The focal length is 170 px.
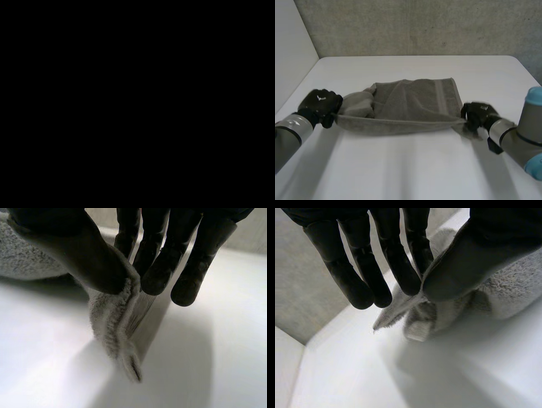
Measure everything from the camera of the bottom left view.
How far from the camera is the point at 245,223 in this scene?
517mm

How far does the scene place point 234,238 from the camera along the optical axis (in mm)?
547

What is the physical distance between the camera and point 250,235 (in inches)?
20.69
